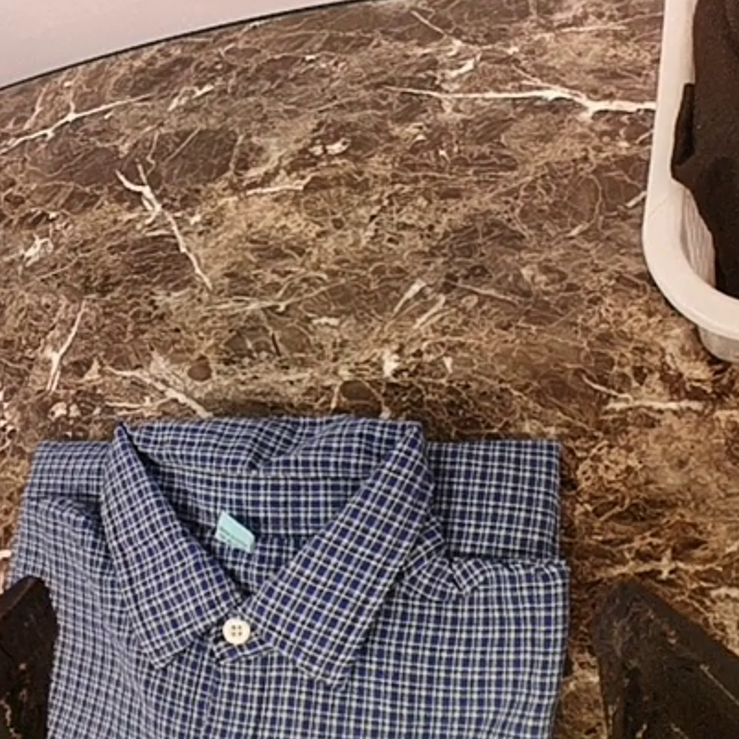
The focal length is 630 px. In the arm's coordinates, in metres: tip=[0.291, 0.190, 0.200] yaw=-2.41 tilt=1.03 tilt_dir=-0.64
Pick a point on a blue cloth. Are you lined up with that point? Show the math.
Blue cloth: pixel (399, 594)
Going straight down, the gripper lands at: (457, 631)
Error right in the image ≈ -0.024 m
Error up in the image ≈ 0.017 m
Image right, in the arm's axes = (cos(yaw), sin(yaw)) = (cos(-2.41), sin(-2.41)) = (-0.744, -0.668)
Image up, in the arm's axes = (-sin(yaw), cos(yaw)) = (0.668, -0.744)
Move = error right × image right + error up × image up = -0.024 × (-0.744, -0.668) + 0.017 × (0.668, -0.744) = (0.029, 0.003) m
New position = tip + move = (0.291, 0.190) + (0.029, 0.003) = (0.320, 0.193) m
Distance to move = √(0.029² + 0.003²) = 0.029 m
Lined up (within 0.02 m)? 0.029 ≥ 0.02, so no
